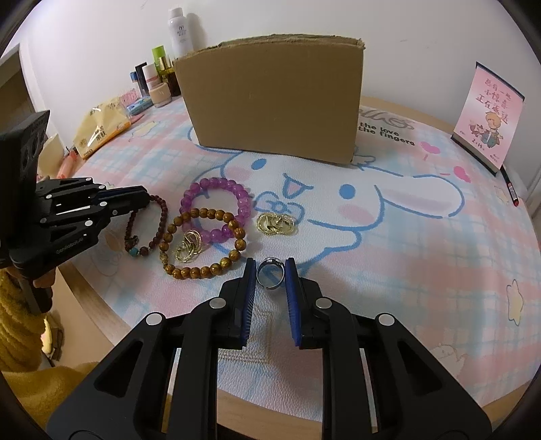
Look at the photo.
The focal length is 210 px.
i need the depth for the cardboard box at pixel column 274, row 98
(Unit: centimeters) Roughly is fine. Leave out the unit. 16
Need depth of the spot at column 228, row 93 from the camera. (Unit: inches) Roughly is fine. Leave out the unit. 7
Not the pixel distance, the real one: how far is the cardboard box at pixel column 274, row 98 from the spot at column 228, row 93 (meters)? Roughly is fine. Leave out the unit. 0.04
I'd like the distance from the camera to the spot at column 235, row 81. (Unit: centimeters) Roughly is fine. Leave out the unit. 15
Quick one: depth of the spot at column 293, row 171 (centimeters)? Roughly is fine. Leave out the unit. 19
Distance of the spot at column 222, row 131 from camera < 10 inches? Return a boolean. true
